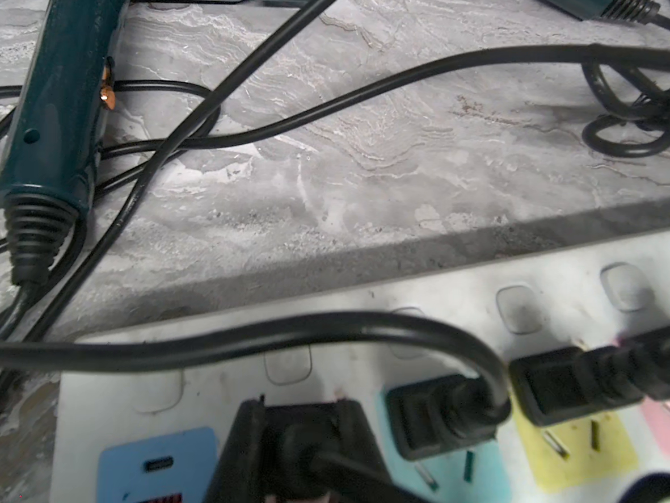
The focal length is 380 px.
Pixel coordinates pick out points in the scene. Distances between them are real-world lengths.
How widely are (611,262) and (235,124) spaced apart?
0.543 feet

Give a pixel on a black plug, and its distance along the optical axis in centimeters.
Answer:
(301, 447), 8.3 centimeters

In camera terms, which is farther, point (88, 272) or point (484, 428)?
point (88, 272)

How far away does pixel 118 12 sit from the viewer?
164 mm

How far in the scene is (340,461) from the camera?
0.252ft

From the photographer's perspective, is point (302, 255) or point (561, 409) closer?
point (561, 409)

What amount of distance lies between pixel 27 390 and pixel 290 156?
13.6 centimetres

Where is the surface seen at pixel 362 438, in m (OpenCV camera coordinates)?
(0.005, 0.035, 0.083)

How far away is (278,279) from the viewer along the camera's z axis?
0.529ft

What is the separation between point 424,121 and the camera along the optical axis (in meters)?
0.197

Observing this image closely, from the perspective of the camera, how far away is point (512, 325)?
13.5 cm

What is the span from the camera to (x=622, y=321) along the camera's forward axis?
0.458 feet

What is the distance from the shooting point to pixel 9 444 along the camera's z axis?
0.430ft

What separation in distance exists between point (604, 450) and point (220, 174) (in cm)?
16.7

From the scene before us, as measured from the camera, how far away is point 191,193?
0.169 m

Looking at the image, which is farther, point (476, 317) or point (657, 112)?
point (657, 112)

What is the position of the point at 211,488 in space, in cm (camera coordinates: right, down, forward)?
(-2.1, 3.7, 6.8)

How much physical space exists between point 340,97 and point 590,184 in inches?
5.07
